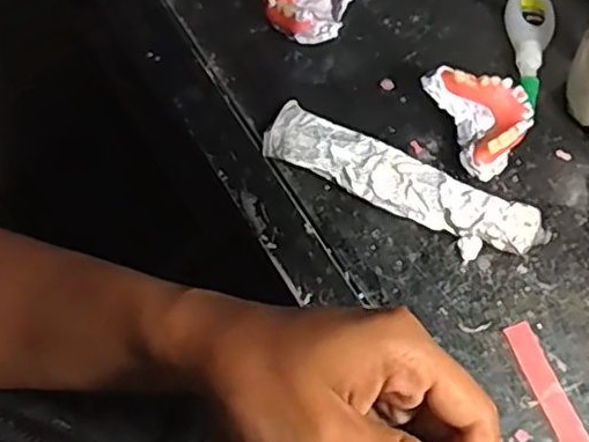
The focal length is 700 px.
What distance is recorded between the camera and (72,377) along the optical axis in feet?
1.182

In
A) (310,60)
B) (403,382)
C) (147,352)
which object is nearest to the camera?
(403,382)

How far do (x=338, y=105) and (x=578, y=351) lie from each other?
21.1 cm

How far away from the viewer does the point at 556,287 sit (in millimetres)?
421

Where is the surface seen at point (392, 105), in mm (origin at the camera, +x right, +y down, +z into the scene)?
(67, -78, 471)

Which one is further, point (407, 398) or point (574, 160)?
point (574, 160)

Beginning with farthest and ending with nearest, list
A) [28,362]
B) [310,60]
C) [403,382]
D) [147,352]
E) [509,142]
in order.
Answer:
[310,60] → [509,142] → [28,362] → [147,352] → [403,382]

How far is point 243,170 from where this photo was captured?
441mm

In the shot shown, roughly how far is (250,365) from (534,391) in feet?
0.622

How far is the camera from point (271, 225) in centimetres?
42.7

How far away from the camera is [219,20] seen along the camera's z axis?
0.492 meters

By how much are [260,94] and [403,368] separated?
0.247 m

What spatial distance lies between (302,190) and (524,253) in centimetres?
14.1

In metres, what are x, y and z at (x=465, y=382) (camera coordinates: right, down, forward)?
(0.068, 0.064, 0.282)

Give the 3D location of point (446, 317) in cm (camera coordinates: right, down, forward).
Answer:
(8.7, 5.5, 40.7)

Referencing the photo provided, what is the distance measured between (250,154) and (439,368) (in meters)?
0.213

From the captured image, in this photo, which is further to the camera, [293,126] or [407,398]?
[293,126]

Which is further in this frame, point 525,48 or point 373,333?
point 525,48

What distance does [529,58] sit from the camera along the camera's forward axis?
18.86 inches

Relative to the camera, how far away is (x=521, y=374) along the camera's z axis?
396mm

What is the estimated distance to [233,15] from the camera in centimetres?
49.2

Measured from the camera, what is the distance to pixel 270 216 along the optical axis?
0.430 metres

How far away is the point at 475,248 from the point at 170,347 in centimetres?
20.6
